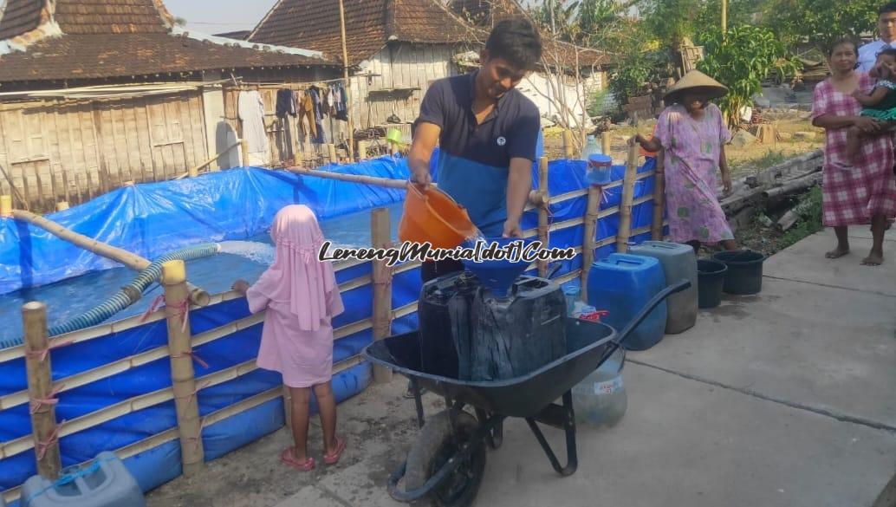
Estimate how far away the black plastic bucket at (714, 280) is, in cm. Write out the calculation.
Edges: (712, 258), (712, 308)
Real size ≈ 37.1 cm
Size in the image = 308 - 258 = 50 px
Focal length ≈ 690 px
Distance = focal length × real size / size in the image = 690 × 37.1 / 50 = 512.0 cm
